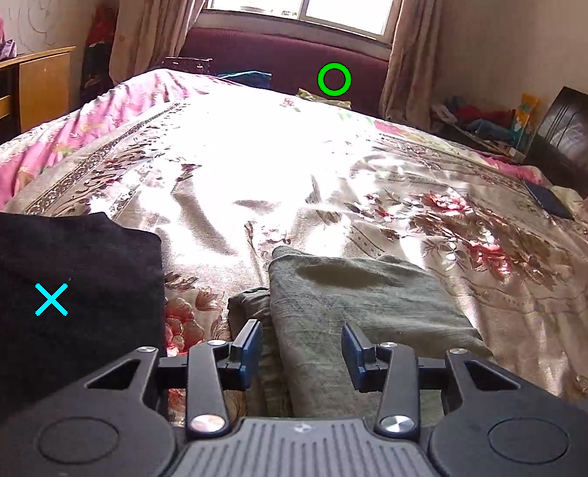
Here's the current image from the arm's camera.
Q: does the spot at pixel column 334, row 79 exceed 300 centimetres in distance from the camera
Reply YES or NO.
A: NO
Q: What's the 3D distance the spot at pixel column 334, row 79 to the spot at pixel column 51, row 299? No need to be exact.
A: 217 centimetres
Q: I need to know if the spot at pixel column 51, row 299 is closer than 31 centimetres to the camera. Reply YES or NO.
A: YES
